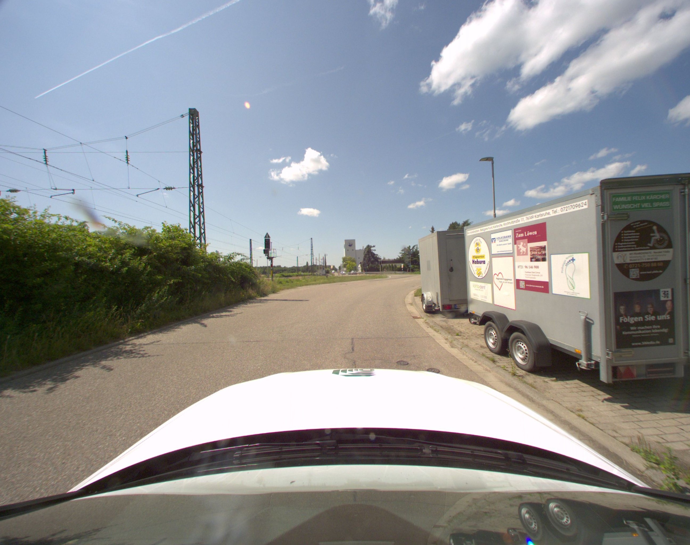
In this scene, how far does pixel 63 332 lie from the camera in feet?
16.0

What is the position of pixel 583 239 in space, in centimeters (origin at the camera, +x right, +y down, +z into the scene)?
(264, -35, 293)

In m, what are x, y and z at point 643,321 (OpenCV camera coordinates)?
(3.19, 0.54, 2.80)

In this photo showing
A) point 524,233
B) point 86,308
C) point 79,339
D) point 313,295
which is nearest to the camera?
point 524,233

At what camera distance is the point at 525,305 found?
3.96 meters

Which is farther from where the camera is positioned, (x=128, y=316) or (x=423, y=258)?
(x=423, y=258)

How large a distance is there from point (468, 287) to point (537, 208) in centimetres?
256

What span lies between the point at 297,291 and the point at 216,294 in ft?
23.6

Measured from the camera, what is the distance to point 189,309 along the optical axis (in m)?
8.72

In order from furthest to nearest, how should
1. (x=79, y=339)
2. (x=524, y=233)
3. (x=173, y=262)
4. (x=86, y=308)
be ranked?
(x=173, y=262) > (x=86, y=308) > (x=79, y=339) > (x=524, y=233)

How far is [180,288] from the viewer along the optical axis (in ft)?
31.2

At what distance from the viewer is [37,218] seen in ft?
17.1

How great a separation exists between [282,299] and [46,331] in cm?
886

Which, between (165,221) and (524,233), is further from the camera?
(165,221)

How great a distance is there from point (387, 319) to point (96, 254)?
25.5 feet

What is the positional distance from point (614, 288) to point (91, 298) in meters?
9.68

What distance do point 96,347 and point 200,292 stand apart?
5161 millimetres

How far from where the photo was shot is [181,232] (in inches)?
409

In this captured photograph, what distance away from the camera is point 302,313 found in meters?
9.06

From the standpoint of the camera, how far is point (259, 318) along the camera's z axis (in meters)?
8.27

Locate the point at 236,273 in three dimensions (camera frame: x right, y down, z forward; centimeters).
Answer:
(-565, 14, 1288)

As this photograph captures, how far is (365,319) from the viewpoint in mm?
7844

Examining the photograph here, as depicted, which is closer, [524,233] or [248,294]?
[524,233]
